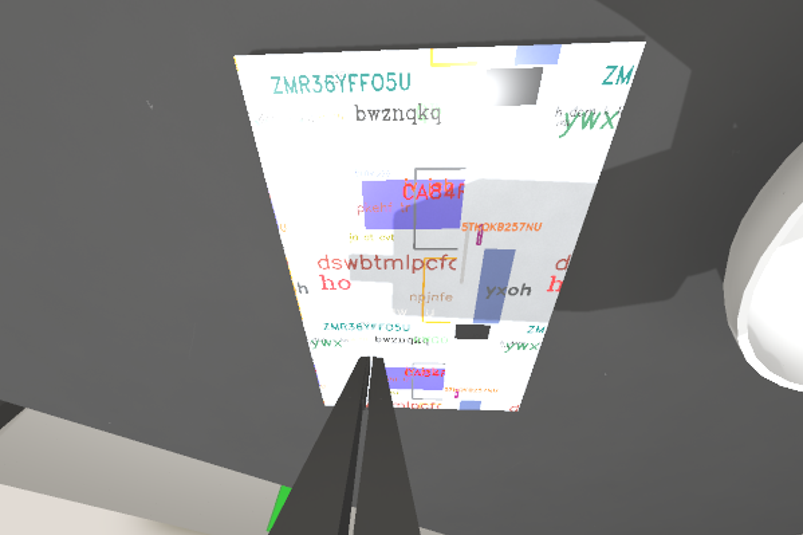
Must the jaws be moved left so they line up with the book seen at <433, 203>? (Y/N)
N
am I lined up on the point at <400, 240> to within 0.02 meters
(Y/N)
N
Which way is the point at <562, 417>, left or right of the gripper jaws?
right
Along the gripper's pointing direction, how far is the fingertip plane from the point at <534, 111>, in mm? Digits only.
39
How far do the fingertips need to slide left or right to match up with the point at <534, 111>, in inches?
right by 2
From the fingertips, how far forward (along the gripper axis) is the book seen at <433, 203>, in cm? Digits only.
4
